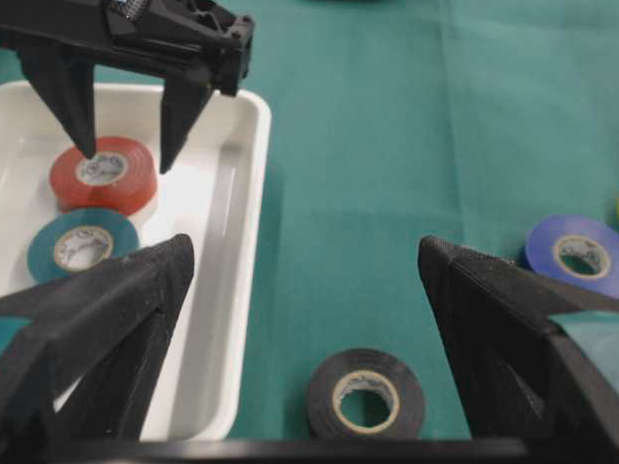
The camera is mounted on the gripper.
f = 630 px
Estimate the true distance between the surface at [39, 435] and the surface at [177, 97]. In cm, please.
about 27.0 centimetres
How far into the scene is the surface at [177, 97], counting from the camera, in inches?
about 13.4 inches
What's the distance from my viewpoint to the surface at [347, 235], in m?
about 0.462 metres
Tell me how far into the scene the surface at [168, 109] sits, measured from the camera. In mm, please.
about 346 millimetres
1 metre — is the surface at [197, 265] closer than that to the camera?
yep
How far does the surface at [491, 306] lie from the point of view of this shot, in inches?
about 4.5 inches
